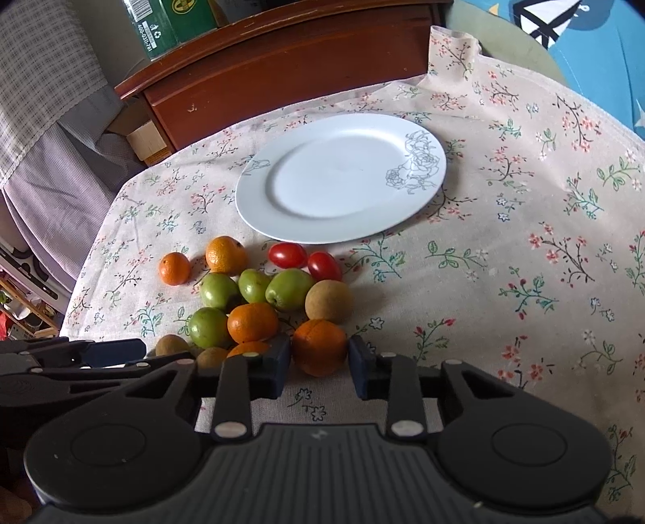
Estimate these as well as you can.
measured depth of the point at (259, 360): 100 millimeters.
far object the point at (423, 117) vs the point at (501, 339): The point at (423, 117).
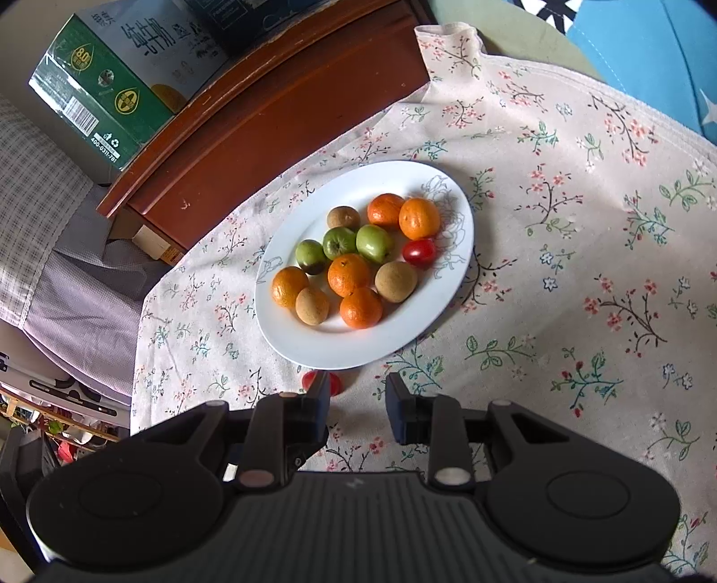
measured depth of the point at (337, 76): 312 millimeters.
far object the point at (85, 406) vs the point at (149, 72): The point at (85, 406).
